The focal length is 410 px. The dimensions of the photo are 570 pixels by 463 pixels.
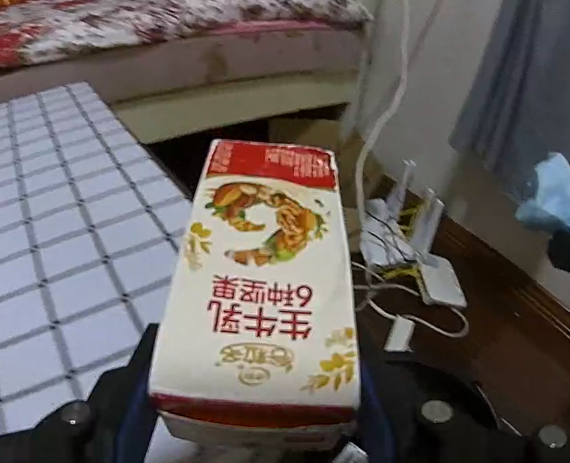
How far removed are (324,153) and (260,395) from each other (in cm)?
10.5

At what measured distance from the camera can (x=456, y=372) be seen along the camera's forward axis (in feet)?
1.45

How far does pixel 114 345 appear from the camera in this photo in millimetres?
201

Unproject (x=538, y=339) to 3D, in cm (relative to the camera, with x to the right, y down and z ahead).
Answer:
(58.7, 24.6, 79.8)

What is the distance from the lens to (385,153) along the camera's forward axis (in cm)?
110.9

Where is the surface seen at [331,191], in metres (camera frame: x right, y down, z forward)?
(0.017, -0.014, 0.147)

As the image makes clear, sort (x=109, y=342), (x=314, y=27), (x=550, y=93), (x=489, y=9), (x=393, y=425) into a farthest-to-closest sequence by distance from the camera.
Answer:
(x=314, y=27) → (x=489, y=9) → (x=550, y=93) → (x=109, y=342) → (x=393, y=425)

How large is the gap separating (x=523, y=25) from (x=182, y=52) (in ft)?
2.01

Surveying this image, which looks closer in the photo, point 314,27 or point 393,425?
point 393,425

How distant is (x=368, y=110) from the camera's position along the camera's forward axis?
110.4 cm

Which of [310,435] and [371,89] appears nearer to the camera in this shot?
[310,435]

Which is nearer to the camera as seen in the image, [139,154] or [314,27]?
[139,154]

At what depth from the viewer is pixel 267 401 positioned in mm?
88

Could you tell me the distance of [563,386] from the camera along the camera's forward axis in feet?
2.28

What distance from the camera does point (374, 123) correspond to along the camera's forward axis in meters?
1.10

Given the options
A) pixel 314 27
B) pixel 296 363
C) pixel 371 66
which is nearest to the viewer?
pixel 296 363

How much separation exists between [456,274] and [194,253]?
3.112 ft

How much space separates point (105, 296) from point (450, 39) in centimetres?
91.3

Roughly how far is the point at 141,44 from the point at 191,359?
2.212 ft

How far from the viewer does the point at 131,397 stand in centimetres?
8.0

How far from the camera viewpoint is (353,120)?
1107 millimetres

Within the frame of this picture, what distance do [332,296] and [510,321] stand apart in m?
0.91

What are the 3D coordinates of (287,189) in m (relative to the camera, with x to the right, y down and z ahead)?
(0.001, -0.015, 0.145)
